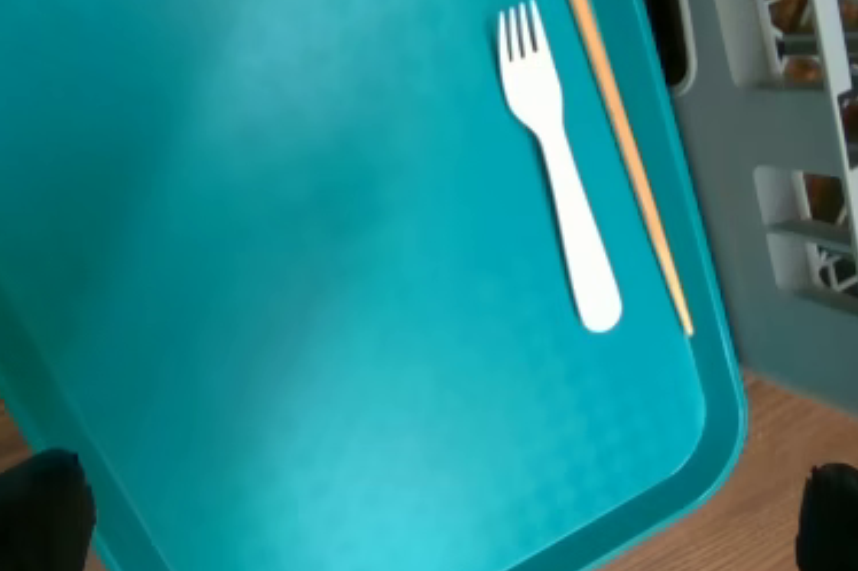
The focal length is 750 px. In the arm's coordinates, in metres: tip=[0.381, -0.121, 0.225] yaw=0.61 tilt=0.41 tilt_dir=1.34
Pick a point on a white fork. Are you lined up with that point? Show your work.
White fork: at (528, 72)
Going straight down, the gripper lands at: (274, 207)
Offset right in the picture ≈ 0.110 m
Offset up in the picture ≈ 0.058 m
Picture right, in the arm's axes = (cos(yaw), sin(yaw)) = (cos(0.61), sin(0.61)) = (0.820, 0.573)
Picture up, in the arm's axes = (-sin(yaw), cos(yaw)) = (-0.573, 0.820)
Move = offset right × picture right + offset up × picture up = 0.110 × (0.820, 0.573) + 0.058 × (-0.573, 0.820) = (0.057, 0.111) m
Target = tip + move = (0.381, -0.121) + (0.057, 0.111) = (0.438, -0.010) m
Length of the move = √(0.057² + 0.111²) = 0.125 m
Lined up (within 0.02 m)? 0.125 ≥ 0.02, so no
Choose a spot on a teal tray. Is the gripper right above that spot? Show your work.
Teal tray: at (131, 17)
Going straight down, the gripper lands at: (274, 207)
Offset right in the picture ≈ -0.050 m
Offset up in the picture ≈ 0.075 m
Picture right, in the arm's axes = (cos(yaw), sin(yaw)) = (cos(0.61), sin(0.61)) = (0.820, 0.573)
Picture up, in the arm's axes = (-sin(yaw), cos(yaw)) = (-0.573, 0.820)
Move = offset right × picture right + offset up × picture up = -0.050 × (0.820, 0.573) + 0.075 × (-0.573, 0.820) = (-0.084, 0.033) m
Target = tip + move = (0.381, -0.121) + (-0.084, 0.033) = (0.297, -0.088) m
Length of the move = √((-0.084)² + 0.033²) = 0.090 m
Lined up (within 0.02 m)? 0.090 ≥ 0.02, so no
